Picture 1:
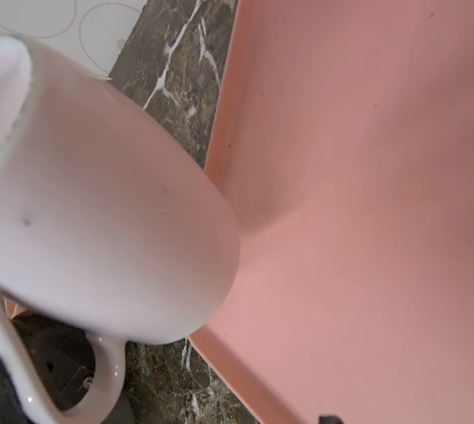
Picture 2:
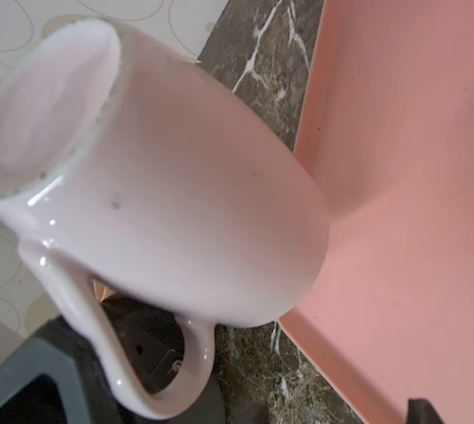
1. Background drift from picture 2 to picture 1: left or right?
left
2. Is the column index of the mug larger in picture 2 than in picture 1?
yes
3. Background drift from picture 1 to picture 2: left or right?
right
